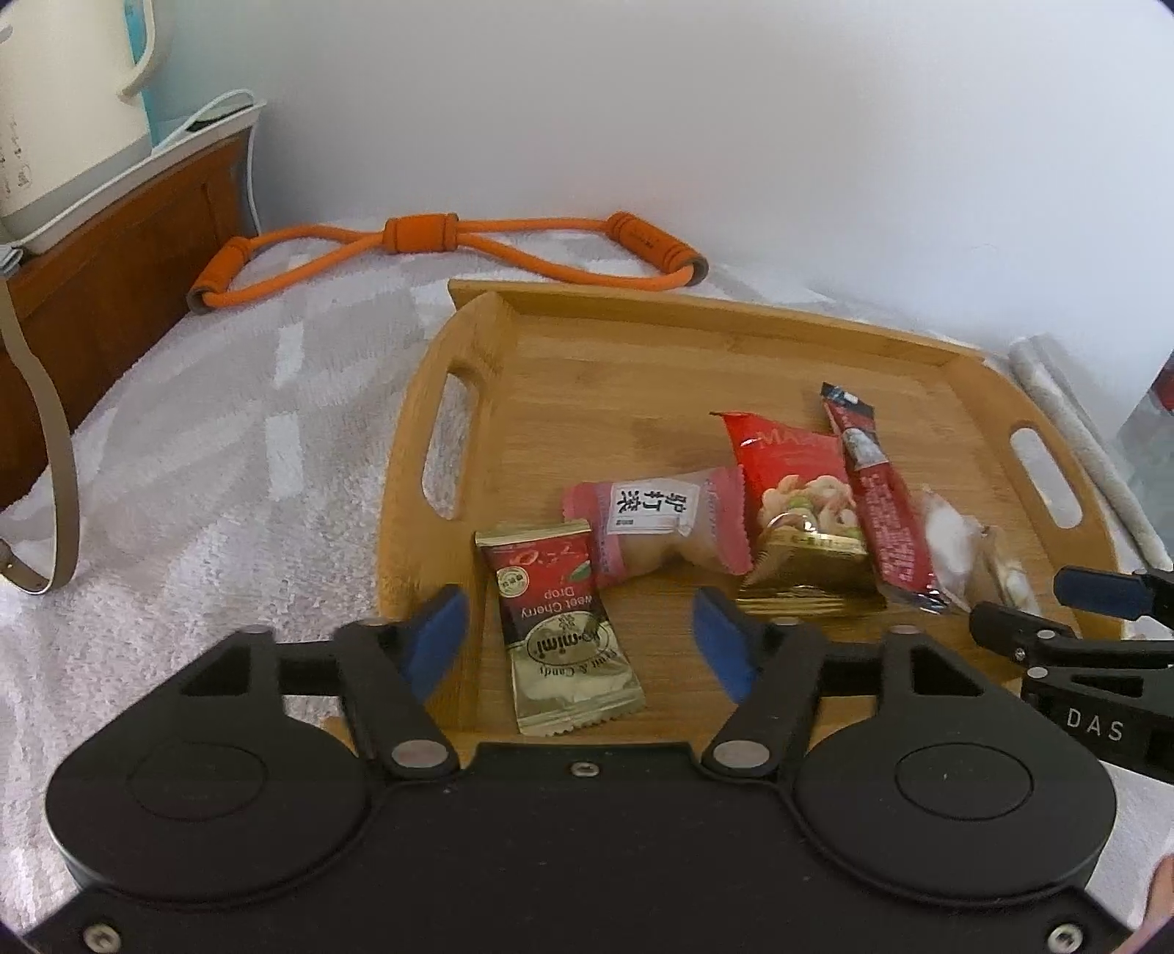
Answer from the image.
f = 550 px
(1) Teleop here, how wide is the cherry-drop candy sachet at (561, 624) so I can set the jaws (cm)? A rough figure will do. Tell me briefly.
Solution: The cherry-drop candy sachet at (561, 624) is approximately 4 centimetres in width.
